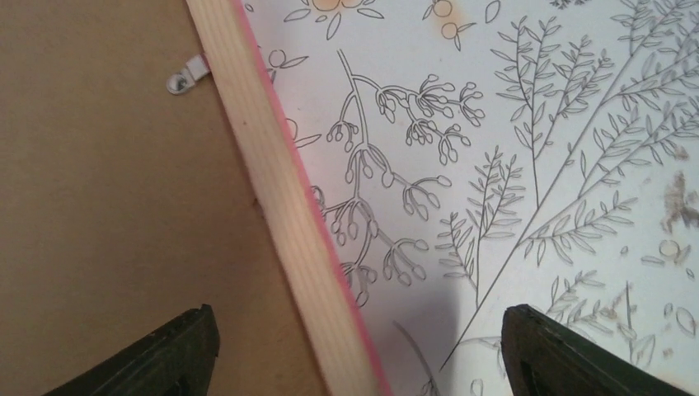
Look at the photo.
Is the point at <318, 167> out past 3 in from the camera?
yes
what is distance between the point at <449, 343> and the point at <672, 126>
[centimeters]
10.6 cm
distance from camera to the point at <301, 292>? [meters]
0.109 m
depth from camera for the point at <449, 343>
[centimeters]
12.0 cm
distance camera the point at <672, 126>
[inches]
4.7 in
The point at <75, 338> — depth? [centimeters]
12.2 cm
